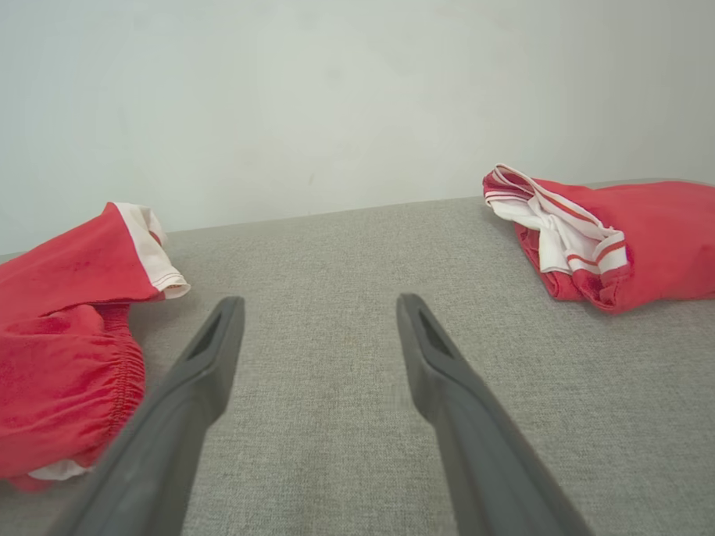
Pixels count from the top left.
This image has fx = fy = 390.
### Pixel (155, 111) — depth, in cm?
Its depth is about 56.1 cm.

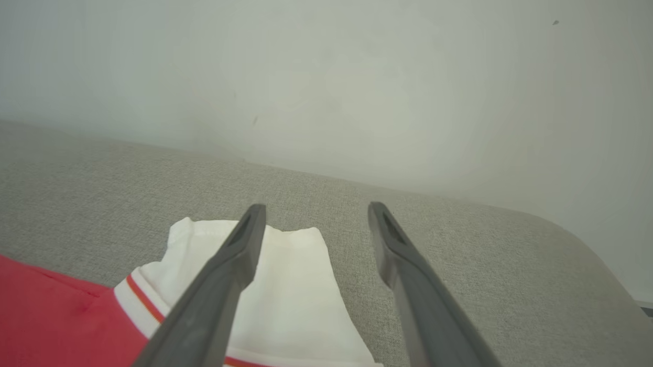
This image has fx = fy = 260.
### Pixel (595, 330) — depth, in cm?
Its depth is about 17.4 cm.

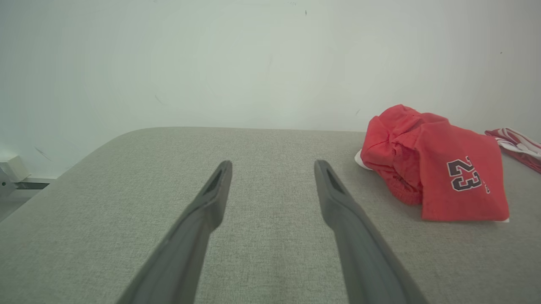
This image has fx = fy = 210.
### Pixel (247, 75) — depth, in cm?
Its depth is about 56.0 cm.

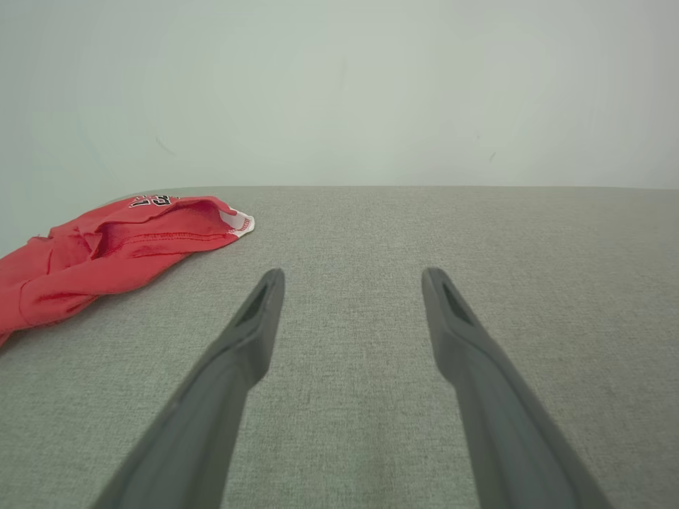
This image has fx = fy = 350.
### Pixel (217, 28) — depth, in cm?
Its depth is about 52.9 cm.

